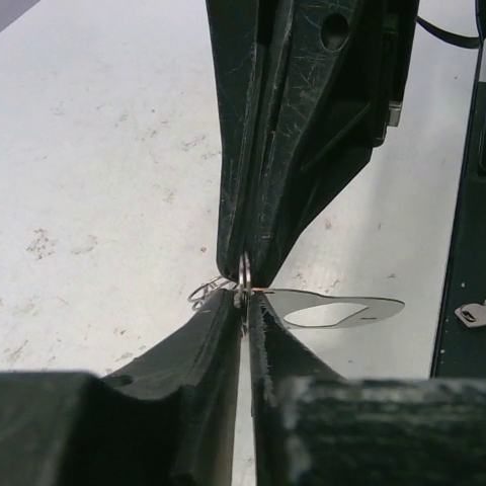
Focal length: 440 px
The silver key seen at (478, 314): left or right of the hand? right
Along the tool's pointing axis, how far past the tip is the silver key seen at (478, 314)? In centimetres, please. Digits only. 7.8
